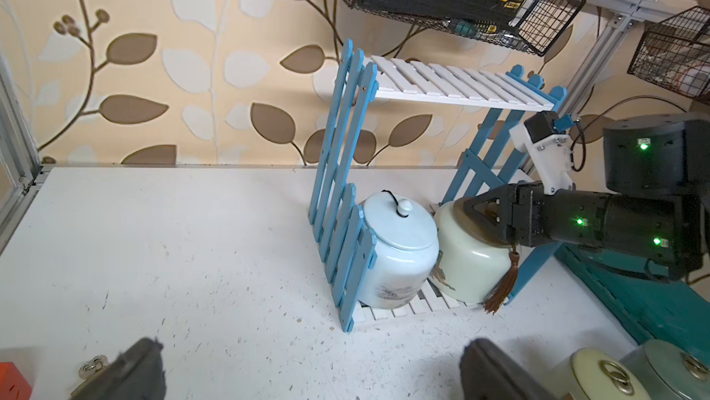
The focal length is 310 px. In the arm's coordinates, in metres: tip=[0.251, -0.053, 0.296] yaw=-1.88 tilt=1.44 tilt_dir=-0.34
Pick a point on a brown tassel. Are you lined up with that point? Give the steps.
Brown tassel: at (501, 291)
Spot straight below the gripper: below the picture
Error right in the picture ~ 0.310 m
Error up in the picture ~ 0.225 m
Picture right, in the arm's axes = (cos(yaw), sin(yaw)) = (cos(-1.88), sin(-1.88)) = (-0.304, -0.953)
Picture up, in the arm's axes = (-sin(yaw), cos(yaw)) = (0.953, -0.304)
Move = error right * picture right + error up * picture up = 0.310 * (-0.304, -0.953) + 0.225 * (0.953, -0.304) = (0.120, -0.364) m
Goal = tip + move = (0.251, -0.053) + (0.120, -0.364) = (0.371, -0.417) m
Distance to move = sqrt(0.120**2 + (-0.364)**2) = 0.383 m
Lined up (within 0.02 m)? 0.383 >= 0.02, so no
